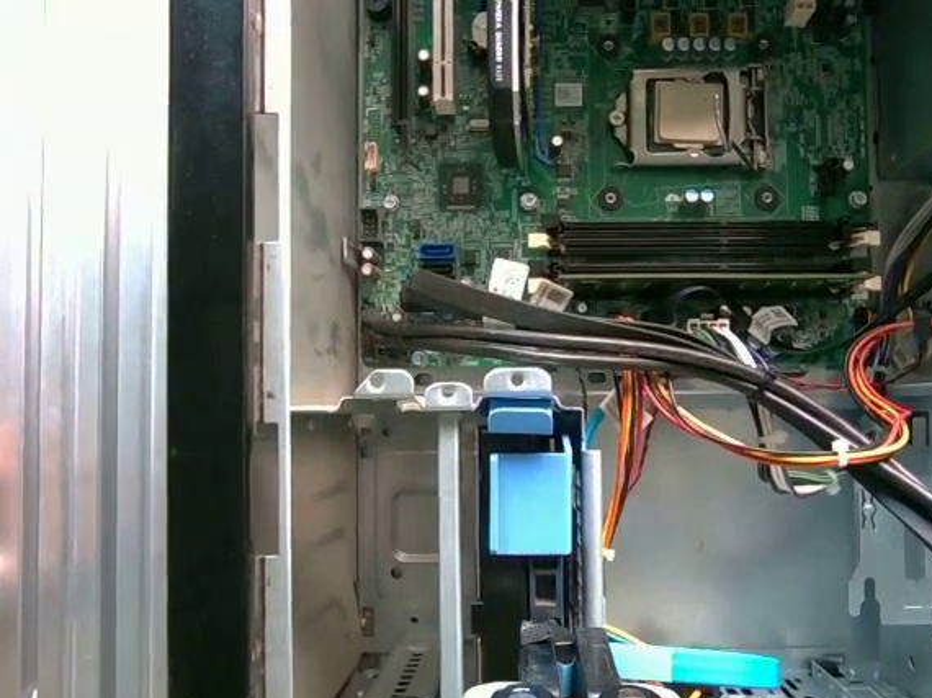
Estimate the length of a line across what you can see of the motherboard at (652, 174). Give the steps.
Actual span ≈ 24.3 cm
Endpoints: (363, 174), (869, 174)
Span in pixels = 869 - 363 = 506 px
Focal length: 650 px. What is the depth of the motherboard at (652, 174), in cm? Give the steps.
Depth = focal length · actual span / span in pixels = 650 · 24.3 / 506 = 31.2 cm
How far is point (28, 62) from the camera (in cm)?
33.1
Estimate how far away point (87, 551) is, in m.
0.325
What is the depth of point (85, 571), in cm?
32.5
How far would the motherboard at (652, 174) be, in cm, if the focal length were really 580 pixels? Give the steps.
Depth = focal length · actual span / span in pixels = 580 · 24.3 / 506 = 27.9 cm
